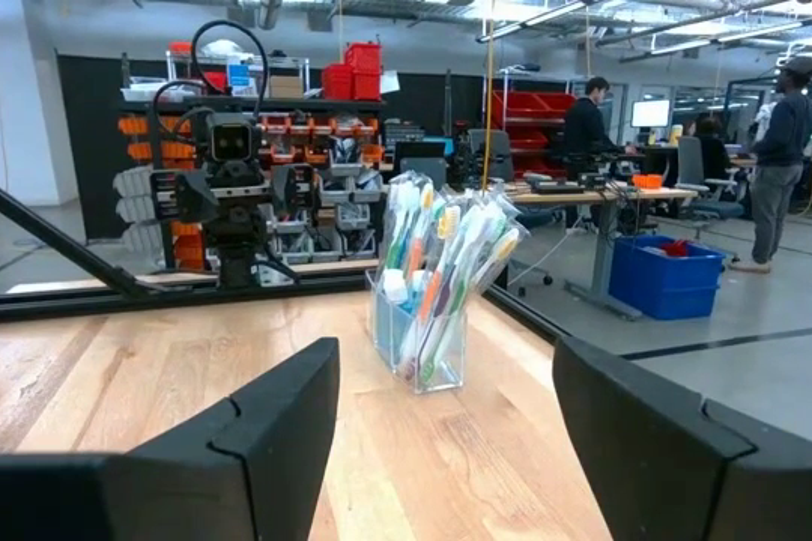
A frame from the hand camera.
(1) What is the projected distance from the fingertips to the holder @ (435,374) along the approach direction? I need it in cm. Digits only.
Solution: 32
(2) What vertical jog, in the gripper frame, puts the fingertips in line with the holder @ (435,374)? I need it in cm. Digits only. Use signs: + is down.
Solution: +21
